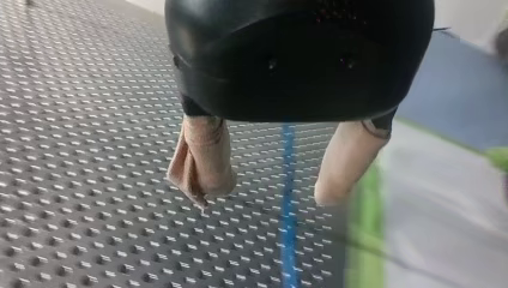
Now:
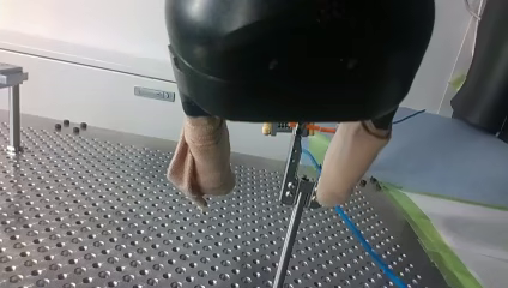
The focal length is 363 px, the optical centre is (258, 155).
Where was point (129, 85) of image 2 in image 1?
out of view
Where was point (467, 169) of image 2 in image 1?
[468, 108]
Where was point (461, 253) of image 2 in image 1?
[388, 176]
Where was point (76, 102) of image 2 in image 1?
out of view
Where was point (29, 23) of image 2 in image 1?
out of view
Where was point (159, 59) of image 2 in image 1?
out of view
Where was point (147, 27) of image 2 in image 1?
out of view
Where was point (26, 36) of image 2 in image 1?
out of view
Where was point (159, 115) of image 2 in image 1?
out of view
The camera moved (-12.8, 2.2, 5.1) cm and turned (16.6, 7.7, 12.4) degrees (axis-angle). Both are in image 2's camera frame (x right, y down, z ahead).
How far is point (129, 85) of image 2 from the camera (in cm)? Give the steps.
Match in image 1: out of view, so can't triangulate
Depth: about 104.8 cm
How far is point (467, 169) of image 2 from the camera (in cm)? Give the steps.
Match in image 1: (468, 108)
Lens distortion: small
With the camera's turn undone = (468, 108) rotated by (-16.6, -7.7, -12.4) degrees = (403, 177)
Parallax in x = 403 - 467 = -64 px
Pixels from centre = 403 - 258 = 145 px
Depth = (focal length * move right - pixels from centre * move ahead) / parallax = (363 * (-12.8) - 145 * 5.1) / (-64) = (-4646.4 - 739.5) / (-64) = -5385.9 / (-64) = 84.2 cm
